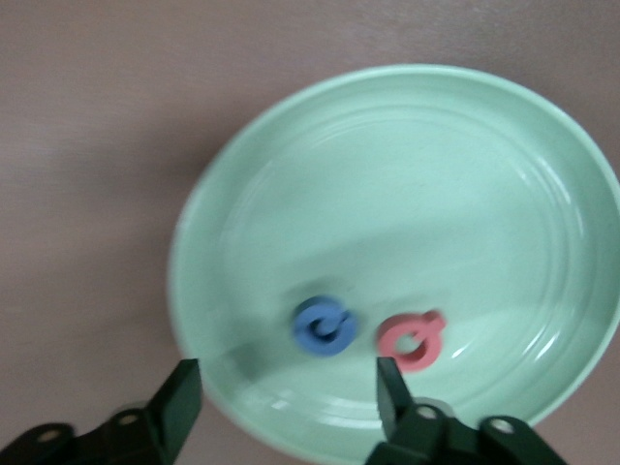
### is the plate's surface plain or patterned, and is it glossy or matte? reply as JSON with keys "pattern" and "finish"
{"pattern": "plain", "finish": "glossy"}

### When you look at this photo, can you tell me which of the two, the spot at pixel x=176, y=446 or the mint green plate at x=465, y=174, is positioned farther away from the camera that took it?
The mint green plate at x=465, y=174

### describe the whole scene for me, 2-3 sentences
A round mint green plate sits on a plain brownish surface, with a small blue curled piece and a small pinkish-red ring-shaped piece on it. Two black gripper fingers come in from the bottom edge of the view. The picture is a little blurry.

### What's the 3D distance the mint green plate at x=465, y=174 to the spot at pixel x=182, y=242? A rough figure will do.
5 in

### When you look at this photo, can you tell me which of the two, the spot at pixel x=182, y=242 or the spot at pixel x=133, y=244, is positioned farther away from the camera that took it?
The spot at pixel x=133, y=244

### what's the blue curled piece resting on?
the plate

